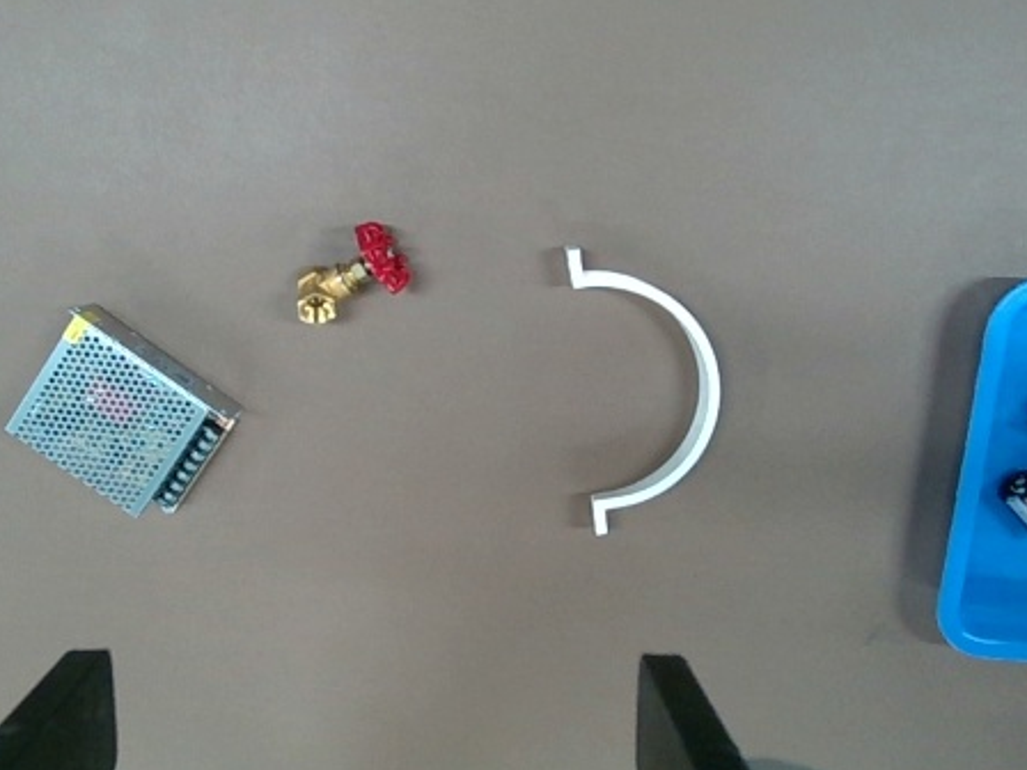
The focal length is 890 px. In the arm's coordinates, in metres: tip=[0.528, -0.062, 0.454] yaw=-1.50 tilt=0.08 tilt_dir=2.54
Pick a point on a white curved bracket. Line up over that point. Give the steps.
White curved bracket: pixel (585, 278)
Where the gripper would land: (450, 356)
Error right in the image ≈ 0.090 m
Error up in the image ≈ 0.054 m
Image right, in the arm's axes = (cos(yaw), sin(yaw)) = (cos(-1.50), sin(-1.50)) = (0.071, -0.997)
Image up, in the arm's axes = (-sin(yaw), cos(yaw)) = (0.997, 0.071)
Move = error right · image right + error up · image up = 0.090 · (0.071, -0.997) + 0.054 · (0.997, 0.071) = (0.060, -0.086) m
Target = tip + move = (0.528, -0.062) + (0.060, -0.086) = (0.588, -0.148) m
Distance to move = √(0.060² + (-0.086)²) = 0.105 m
Lined up before the move (within 0.02 m)? 0.105 ≥ 0.02, so no
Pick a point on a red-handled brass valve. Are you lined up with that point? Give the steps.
Red-handled brass valve: pixel (324, 287)
Where the gripper would land: (450, 356)
Error right in the image ≈ -0.082 m
Error up in the image ≈ 0.052 m
Image right, in the arm's axes = (cos(yaw), sin(yaw)) = (cos(-1.50), sin(-1.50)) = (0.071, -0.997)
Image up, in the arm's axes = (-sin(yaw), cos(yaw)) = (0.997, 0.071)
Move = error right · image right + error up · image up = -0.082 · (0.071, -0.997) + 0.052 · (0.997, 0.071) = (0.046, 0.085) m
Target = tip + move = (0.528, -0.062) + (0.046, 0.085) = (0.574, 0.023) m
Distance to move = √(0.046² + 0.085²) = 0.097 m
Lined up (within 0.02 m)? 0.097 ≥ 0.02, so no
